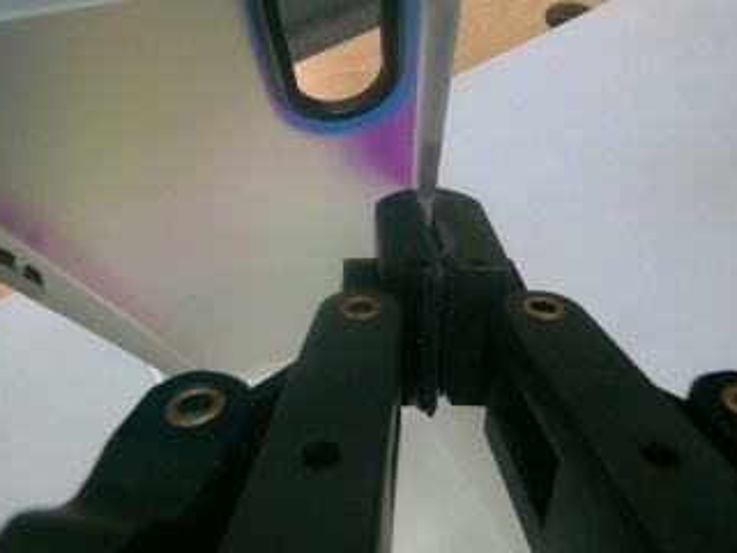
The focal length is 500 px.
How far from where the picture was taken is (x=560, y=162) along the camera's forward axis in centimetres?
33.3

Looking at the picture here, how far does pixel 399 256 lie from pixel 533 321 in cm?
2.8

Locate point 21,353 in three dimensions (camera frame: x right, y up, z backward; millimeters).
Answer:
(-191, -43, -282)

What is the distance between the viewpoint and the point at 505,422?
8.3cm

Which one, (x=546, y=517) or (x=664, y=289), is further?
(x=664, y=289)

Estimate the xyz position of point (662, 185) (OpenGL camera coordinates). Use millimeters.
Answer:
(195, 61, -323)

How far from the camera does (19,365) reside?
10.99 inches

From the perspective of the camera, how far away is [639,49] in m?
0.38

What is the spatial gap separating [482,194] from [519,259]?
0.05m

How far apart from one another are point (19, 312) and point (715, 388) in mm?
337

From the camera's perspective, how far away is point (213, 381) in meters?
0.07

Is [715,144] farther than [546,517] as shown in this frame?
Yes

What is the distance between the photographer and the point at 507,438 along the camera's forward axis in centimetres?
8.1

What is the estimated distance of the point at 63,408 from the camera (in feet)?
0.88

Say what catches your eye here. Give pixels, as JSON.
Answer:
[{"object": "translucent sheet", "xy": [166, 197]}]

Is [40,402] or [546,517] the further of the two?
[40,402]

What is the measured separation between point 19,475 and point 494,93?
370 millimetres

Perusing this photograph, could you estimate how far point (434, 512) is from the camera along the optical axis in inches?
9.33
